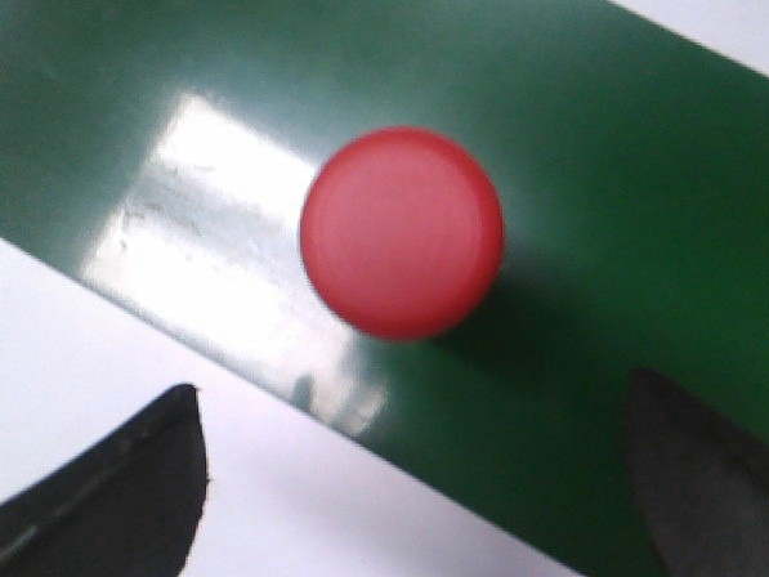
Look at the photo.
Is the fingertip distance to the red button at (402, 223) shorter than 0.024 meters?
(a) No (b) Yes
(a) No
